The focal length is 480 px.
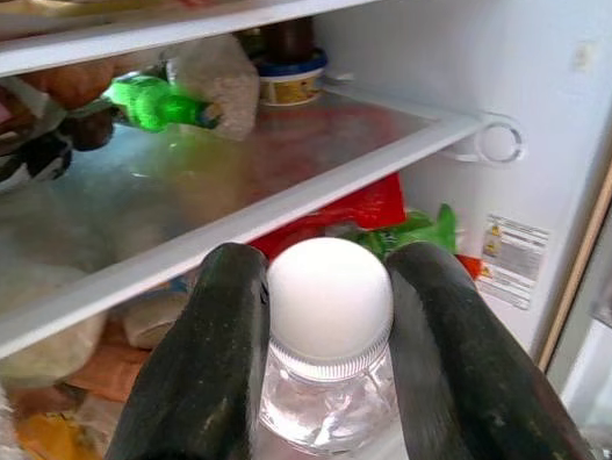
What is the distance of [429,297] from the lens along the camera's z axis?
3.10 inches

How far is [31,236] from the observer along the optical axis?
16.72 inches

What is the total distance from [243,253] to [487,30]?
463mm

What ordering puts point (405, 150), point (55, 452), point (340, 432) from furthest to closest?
point (405, 150) → point (55, 452) → point (340, 432)

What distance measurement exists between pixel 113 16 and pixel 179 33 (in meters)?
0.034

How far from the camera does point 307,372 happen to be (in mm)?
91

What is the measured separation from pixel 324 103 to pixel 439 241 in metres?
0.233

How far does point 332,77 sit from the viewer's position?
0.645m

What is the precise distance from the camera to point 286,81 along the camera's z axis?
607 mm

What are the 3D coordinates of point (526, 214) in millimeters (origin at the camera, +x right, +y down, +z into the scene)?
(237, -16, 516)

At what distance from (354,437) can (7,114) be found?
469mm

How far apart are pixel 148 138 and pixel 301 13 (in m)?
0.335

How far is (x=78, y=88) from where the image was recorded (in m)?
0.477

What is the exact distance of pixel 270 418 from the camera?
110 millimetres

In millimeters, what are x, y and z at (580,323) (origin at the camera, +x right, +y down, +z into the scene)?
(285, 98, 494)

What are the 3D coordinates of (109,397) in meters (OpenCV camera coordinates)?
(-0.176, 0.151, 0.412)

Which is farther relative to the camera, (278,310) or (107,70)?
(107,70)

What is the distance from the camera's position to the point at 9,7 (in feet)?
0.676

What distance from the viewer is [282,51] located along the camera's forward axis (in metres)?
0.609

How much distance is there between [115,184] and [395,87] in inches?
13.39

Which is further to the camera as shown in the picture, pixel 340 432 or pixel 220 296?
pixel 340 432

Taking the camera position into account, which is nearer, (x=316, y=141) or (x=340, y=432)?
(x=340, y=432)

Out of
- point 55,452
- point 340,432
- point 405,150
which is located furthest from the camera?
point 405,150
